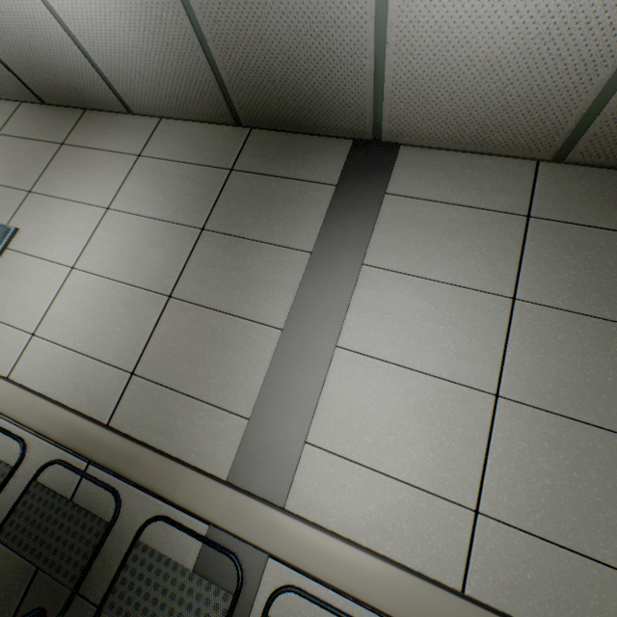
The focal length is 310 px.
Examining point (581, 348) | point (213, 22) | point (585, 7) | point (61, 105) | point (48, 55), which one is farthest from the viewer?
point (61, 105)

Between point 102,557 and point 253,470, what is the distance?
2.73ft

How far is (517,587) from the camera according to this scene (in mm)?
1172

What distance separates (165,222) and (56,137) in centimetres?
155

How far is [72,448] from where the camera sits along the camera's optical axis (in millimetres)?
1616

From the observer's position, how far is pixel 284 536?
4.32 feet

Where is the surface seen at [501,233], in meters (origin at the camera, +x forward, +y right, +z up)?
(1.64, 1.03, 0.40)

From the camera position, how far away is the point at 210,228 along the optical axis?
200cm

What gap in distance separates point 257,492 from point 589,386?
60.7 inches

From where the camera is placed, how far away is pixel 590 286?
148 cm

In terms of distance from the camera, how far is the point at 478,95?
1.52 m

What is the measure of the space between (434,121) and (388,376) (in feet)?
4.66

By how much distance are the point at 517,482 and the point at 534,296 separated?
2.78 ft

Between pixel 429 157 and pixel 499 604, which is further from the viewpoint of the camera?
pixel 429 157

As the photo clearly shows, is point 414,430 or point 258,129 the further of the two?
point 258,129

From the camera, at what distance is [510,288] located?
1.54 m

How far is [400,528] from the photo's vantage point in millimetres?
1297

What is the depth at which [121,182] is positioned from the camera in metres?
2.29

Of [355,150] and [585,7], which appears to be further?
[355,150]

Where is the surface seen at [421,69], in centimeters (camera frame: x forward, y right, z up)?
(149, 55, 116)

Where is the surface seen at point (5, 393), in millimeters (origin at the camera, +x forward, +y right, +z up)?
(1802, -1771, -498)

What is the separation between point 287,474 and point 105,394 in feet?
3.73

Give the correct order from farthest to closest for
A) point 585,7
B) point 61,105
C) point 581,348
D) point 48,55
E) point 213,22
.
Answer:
point 61,105
point 48,55
point 213,22
point 581,348
point 585,7
